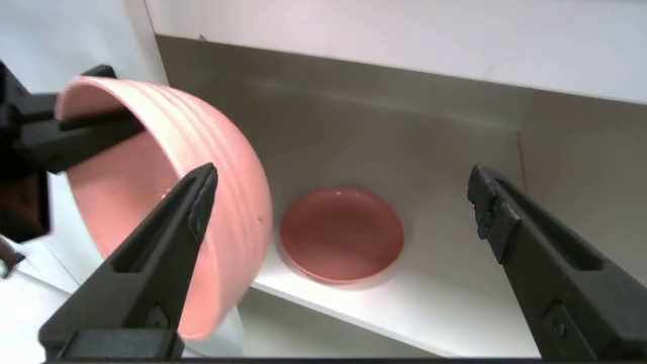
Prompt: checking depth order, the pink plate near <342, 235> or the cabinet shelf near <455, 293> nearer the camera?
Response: The cabinet shelf.

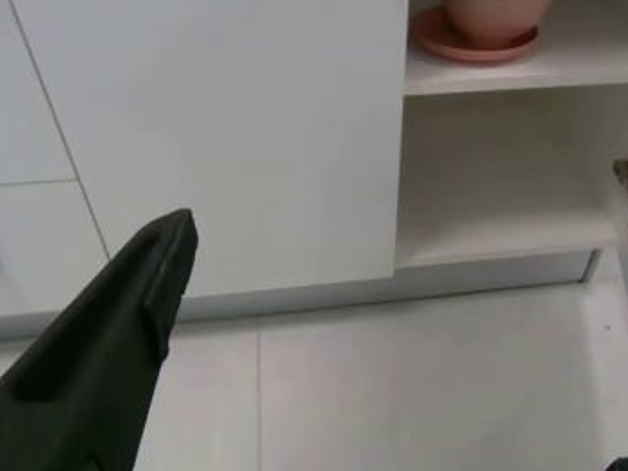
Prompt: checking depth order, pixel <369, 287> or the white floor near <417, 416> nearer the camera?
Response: The white floor near <417, 416>.

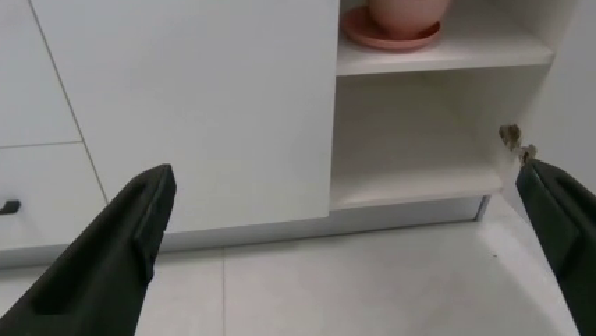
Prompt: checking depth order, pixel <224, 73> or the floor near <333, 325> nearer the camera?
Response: Pixel <224, 73>.

